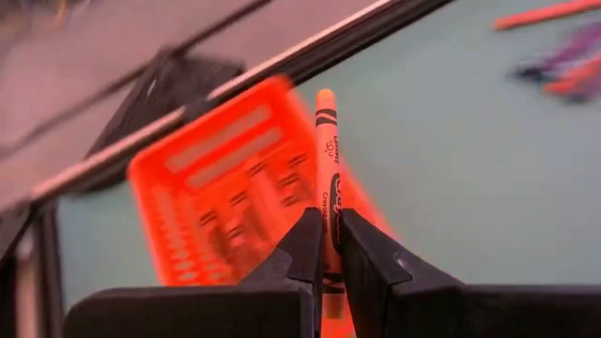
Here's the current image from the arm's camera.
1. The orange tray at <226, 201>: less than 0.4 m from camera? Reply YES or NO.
YES
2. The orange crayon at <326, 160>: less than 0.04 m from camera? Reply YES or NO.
NO
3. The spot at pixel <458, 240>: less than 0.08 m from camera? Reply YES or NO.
NO
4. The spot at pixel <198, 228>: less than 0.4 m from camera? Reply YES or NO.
YES
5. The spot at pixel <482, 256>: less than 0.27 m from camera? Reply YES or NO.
YES
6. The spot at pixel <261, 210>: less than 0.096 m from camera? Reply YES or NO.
NO
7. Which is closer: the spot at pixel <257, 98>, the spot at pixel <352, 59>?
the spot at pixel <257, 98>
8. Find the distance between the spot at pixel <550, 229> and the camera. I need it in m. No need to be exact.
0.20 m
